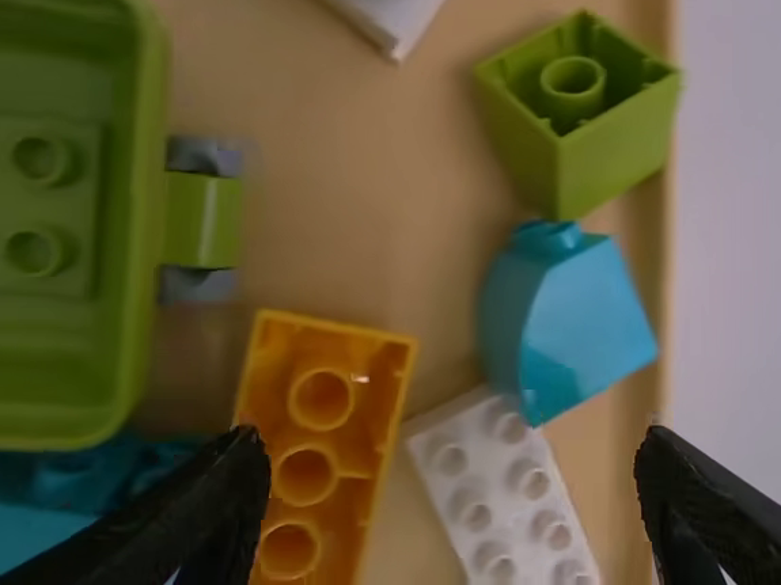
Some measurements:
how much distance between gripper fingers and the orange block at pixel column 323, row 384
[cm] About 3 cm
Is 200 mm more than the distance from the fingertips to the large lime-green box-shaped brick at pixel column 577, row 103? Yes
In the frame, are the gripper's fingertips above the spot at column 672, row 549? Yes
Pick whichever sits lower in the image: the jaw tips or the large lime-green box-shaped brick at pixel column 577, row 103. The jaw tips
